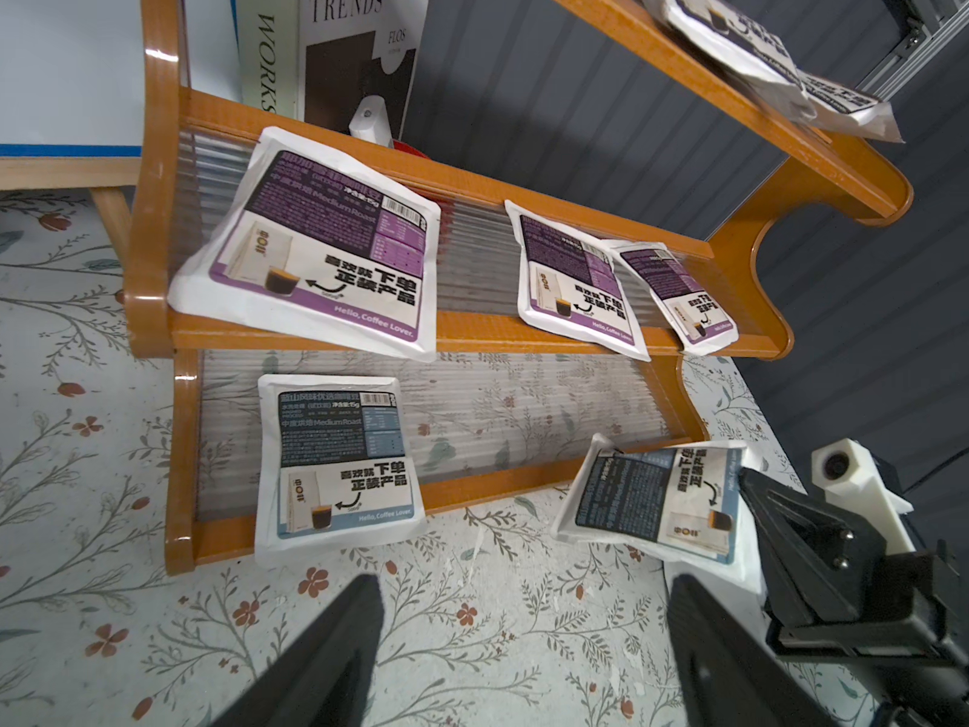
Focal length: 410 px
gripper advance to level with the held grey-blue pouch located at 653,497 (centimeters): 12.3
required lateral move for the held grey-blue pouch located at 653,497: right
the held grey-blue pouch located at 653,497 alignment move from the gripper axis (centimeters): 7.9 right, 9.1 down
